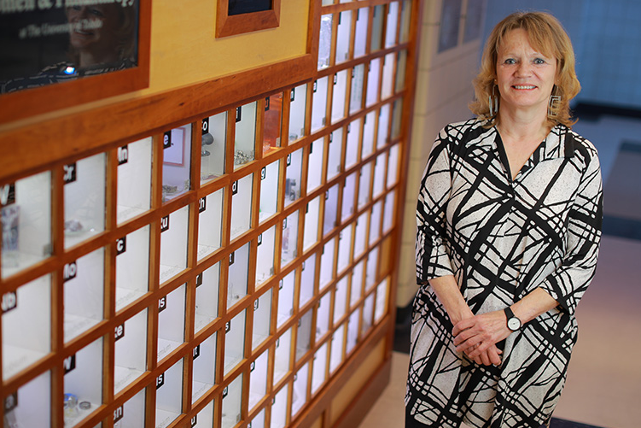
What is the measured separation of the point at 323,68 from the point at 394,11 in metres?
0.75

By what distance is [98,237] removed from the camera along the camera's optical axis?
1.36 meters

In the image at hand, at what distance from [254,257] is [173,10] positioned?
0.72 meters

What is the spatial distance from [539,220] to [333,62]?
2.77 ft

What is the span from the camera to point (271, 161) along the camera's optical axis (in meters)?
2.03

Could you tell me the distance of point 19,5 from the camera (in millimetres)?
1085

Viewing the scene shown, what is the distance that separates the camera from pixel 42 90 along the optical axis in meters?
1.15

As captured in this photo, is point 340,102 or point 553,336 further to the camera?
point 340,102

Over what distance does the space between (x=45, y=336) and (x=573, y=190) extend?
1204mm

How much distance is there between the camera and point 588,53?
10.3 metres

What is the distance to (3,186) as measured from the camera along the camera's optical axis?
3.80ft

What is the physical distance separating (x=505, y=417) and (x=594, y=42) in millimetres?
9231

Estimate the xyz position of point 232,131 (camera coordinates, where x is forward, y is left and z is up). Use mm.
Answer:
(1791, 193, 182)

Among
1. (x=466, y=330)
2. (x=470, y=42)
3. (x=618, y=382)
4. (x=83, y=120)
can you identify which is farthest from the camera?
(x=470, y=42)

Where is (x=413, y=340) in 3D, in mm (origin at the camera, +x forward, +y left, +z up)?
(2114, -242, -329)

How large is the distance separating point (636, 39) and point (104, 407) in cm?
1000

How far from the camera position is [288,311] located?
2.37m

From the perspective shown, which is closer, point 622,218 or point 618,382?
point 618,382

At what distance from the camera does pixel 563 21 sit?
30.6ft

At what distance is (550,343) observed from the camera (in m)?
1.97

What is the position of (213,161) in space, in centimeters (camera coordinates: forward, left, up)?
(177, 23, 11)

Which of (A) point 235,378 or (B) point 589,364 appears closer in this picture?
(A) point 235,378

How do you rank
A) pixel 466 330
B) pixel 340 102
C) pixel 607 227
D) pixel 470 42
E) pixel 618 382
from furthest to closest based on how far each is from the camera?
pixel 607 227 > pixel 470 42 > pixel 618 382 > pixel 340 102 > pixel 466 330
